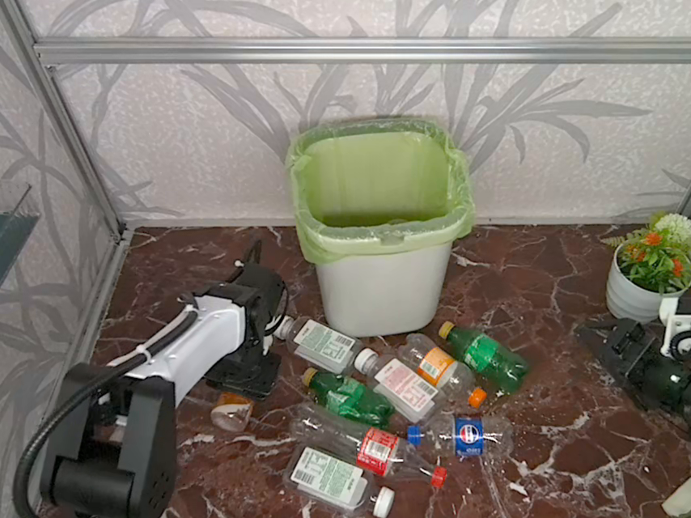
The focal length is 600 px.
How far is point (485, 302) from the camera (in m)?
1.116
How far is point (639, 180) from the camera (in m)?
1.217
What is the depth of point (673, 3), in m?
0.942
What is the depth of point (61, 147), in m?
1.087
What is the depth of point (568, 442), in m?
0.938
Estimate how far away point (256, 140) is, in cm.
112.8
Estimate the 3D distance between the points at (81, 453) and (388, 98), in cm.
78.7
